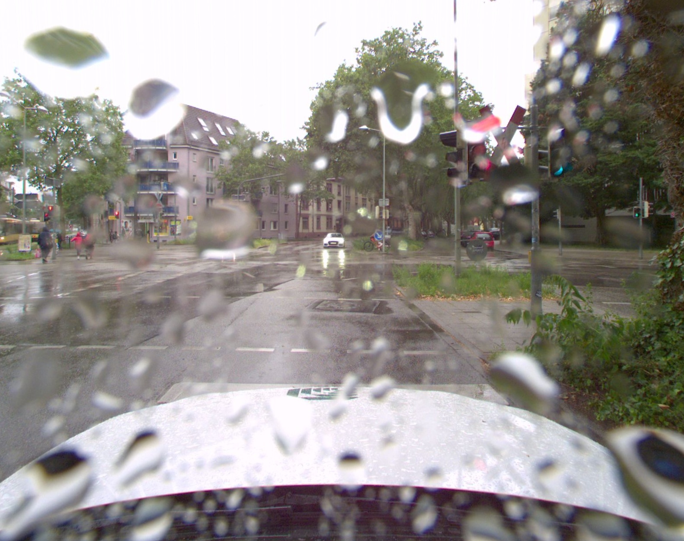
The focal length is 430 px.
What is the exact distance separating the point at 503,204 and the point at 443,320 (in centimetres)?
3695

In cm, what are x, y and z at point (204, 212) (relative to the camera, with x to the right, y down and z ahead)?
(-1815, -754, 5427)

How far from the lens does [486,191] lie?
7.19 meters

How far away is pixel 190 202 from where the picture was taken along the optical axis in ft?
171

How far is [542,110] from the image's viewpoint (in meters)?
6.75

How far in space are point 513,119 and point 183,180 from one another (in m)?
50.7

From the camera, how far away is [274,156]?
56.3 m

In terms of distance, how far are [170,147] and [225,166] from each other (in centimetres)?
742

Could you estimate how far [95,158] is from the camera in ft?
115

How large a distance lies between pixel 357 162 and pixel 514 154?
3674cm

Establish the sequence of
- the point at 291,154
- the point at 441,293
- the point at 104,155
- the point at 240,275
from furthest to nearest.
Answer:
the point at 291,154 → the point at 104,155 → the point at 240,275 → the point at 441,293

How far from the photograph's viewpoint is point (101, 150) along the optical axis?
113ft

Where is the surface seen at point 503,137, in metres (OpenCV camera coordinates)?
(2.65, -2.19, 7.04)

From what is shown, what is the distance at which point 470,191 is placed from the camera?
24.0 feet

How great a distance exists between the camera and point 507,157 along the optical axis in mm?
7092

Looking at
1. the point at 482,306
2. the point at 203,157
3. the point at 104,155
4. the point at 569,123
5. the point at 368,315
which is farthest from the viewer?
the point at 203,157

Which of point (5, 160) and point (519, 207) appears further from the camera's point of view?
point (519, 207)

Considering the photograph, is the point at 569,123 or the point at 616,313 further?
the point at 569,123

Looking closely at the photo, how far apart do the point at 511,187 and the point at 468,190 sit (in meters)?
0.67

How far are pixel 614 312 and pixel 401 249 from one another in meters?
27.4

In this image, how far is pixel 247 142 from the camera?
171 ft

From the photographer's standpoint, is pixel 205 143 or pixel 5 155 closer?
pixel 5 155

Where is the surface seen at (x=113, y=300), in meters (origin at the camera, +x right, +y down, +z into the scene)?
(-4.90, 0.61, 8.92)
